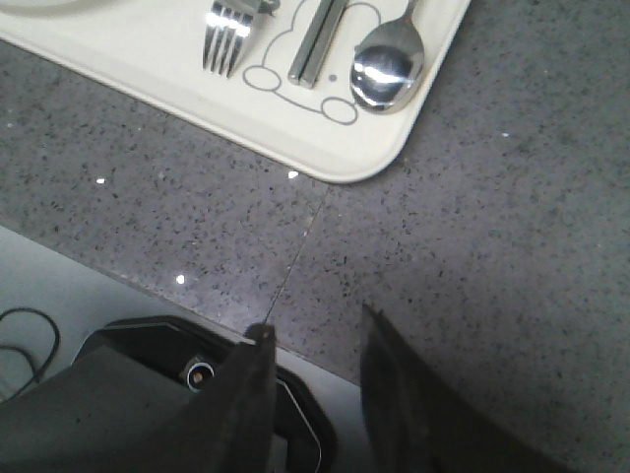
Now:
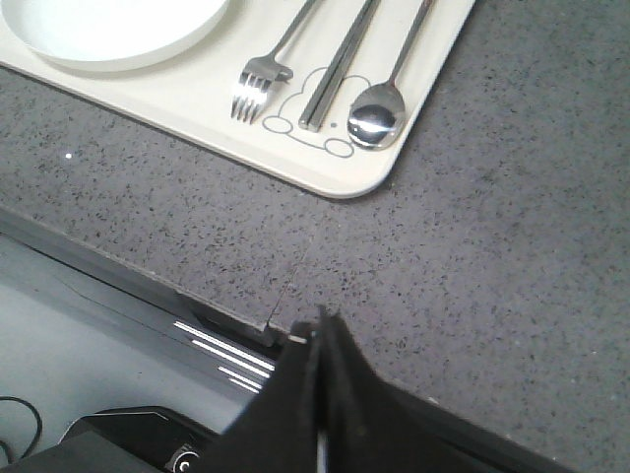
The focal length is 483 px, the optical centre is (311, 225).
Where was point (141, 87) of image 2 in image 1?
[89, 27]
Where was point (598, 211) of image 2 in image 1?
out of view
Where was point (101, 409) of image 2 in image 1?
[113, 320]
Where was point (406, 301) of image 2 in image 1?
[417, 309]
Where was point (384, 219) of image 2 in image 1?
[394, 206]
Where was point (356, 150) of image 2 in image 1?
[361, 113]
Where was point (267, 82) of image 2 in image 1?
[246, 17]
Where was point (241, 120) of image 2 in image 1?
[216, 72]
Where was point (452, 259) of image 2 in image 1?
[474, 257]
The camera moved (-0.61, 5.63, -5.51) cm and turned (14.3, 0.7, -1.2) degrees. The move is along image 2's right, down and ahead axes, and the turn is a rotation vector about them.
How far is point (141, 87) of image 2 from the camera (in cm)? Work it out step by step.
In image 1: (89, 27)
Lens distortion: small
Corrected for the turn = (89, 27) rotated by (-14.3, -0.7, 1.2) degrees = (100, 152)
Shift in y = 152 - 87 = 65 px
Pixels from centre = 152 - 225 = -73 px
Depth = (focal length × move down - pixels from centre × move ahead) / shift = (483 × 5.63 - (-73) × (-5.51)) / 65 = (2719.29 - 402.23) / 65 = 2317.06 / 65 = 35.6 cm
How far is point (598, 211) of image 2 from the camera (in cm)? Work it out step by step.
In image 1: out of view, so can't triangulate
Depth by eye ≈ 29.8 cm
